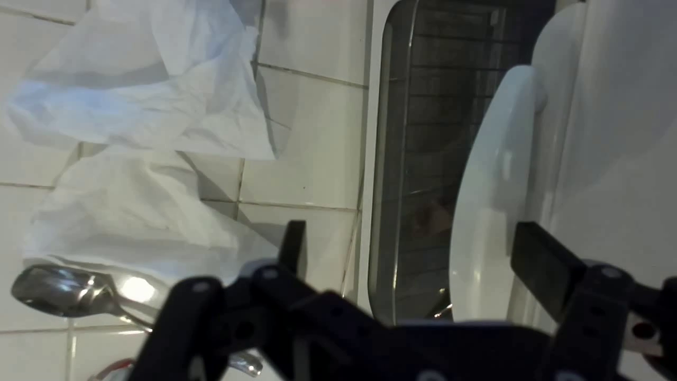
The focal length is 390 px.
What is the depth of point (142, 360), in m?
0.081
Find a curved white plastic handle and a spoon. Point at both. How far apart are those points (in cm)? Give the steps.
Curved white plastic handle: pixel (492, 193), depth ≈ 15.1 cm
Spoon: pixel (69, 292), depth ≈ 27.2 cm
Offset across the image ≈ 25.8 cm
Depth offset = 27.2 - 15.1 = 12.1 cm
Total distance = √(offset across the image² + depth offset²) = √(25.8² + 12.1²) = 28.5 cm
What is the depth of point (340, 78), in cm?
32.8
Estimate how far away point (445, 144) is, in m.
0.317
